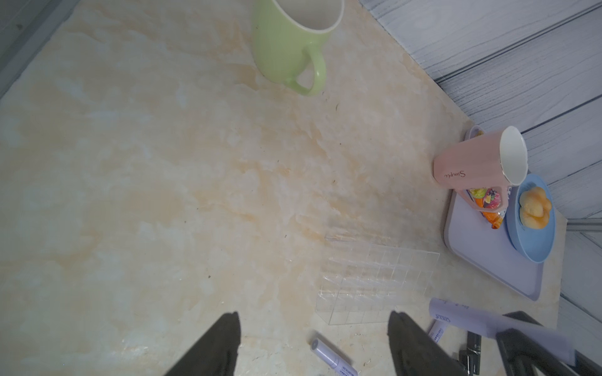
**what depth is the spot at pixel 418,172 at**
I'd estimate 38 centimetres.

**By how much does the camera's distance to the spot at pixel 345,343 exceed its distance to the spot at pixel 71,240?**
By about 11 centimetres.

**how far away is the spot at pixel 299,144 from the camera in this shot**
Around 29 centimetres.

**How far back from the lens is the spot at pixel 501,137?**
About 30 centimetres from the camera.

